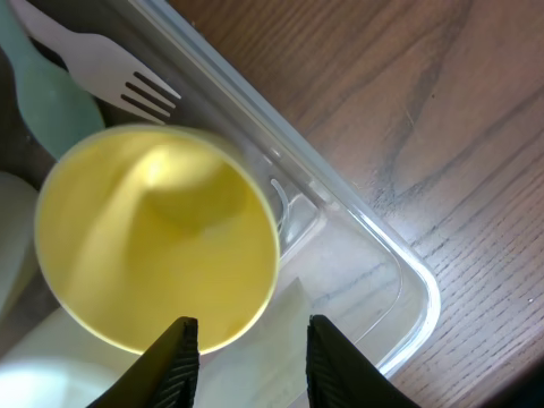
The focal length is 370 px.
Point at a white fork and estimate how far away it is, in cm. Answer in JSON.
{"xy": [107, 69], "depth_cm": 18.1}
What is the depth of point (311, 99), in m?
0.19
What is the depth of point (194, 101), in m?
0.19
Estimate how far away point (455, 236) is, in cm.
21.0
